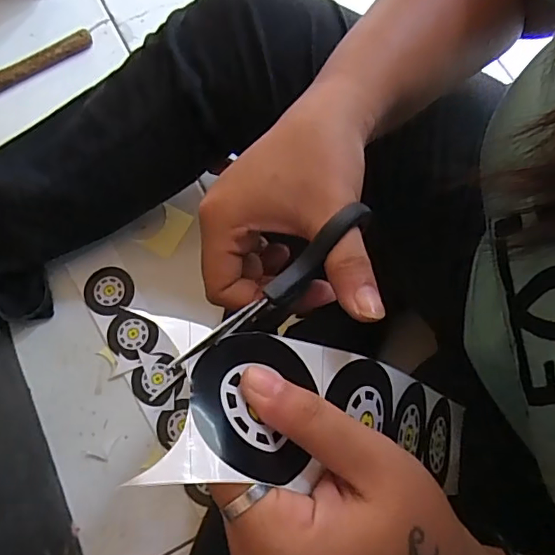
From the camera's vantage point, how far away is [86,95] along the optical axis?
476 mm

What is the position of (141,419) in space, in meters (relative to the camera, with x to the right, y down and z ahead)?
(-0.136, 0.142, 0.507)

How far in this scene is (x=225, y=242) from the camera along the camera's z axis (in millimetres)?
224

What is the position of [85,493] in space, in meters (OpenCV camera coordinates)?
(-0.185, 0.208, 0.487)

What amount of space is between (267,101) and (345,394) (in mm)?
295

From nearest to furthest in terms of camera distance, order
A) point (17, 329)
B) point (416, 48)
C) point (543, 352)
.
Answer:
point (543, 352) < point (416, 48) < point (17, 329)

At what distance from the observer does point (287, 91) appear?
0.414 metres

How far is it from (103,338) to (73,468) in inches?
5.07

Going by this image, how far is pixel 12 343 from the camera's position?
1.699 ft

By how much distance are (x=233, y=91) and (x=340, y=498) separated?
0.338 meters

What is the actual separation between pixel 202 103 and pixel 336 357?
291mm

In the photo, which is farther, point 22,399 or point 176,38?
point 22,399

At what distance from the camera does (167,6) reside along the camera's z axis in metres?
0.643

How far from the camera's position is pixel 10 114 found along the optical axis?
0.595 metres

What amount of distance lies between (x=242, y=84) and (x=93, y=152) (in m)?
0.146

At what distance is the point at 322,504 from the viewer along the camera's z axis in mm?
163

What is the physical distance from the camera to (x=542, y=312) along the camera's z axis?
9.05 inches

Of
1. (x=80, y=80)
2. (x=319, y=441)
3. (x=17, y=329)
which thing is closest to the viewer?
(x=319, y=441)

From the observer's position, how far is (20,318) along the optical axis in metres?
0.522

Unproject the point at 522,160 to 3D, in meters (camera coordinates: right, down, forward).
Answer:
(0.106, -0.051, 0.220)

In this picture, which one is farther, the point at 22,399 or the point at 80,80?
the point at 80,80

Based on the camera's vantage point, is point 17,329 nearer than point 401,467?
No

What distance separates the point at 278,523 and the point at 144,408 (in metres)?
0.386
